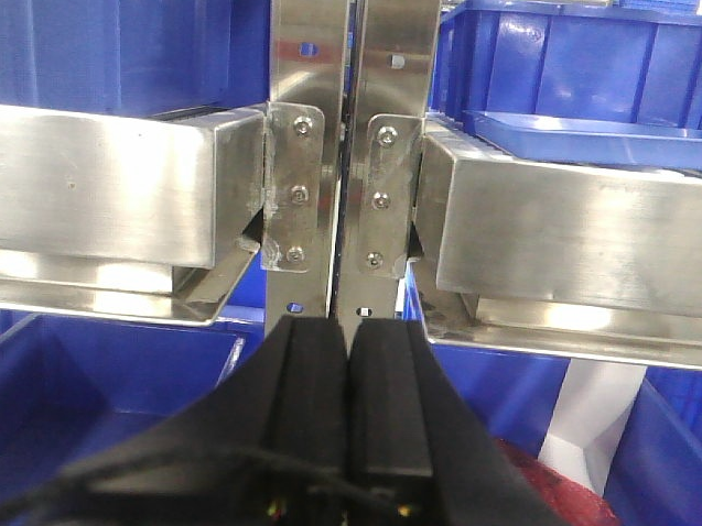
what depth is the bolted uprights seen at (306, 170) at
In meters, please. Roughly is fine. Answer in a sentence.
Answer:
The bolted uprights seen at (306, 170) sit about 0.37 meters away.
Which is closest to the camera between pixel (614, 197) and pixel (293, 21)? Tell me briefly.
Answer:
Pixel (614, 197).
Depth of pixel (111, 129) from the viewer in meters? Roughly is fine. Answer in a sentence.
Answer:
It's 0.23 meters away.
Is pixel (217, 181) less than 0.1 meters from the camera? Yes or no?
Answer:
No.
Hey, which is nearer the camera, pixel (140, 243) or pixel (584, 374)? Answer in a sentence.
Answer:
That would be pixel (140, 243).
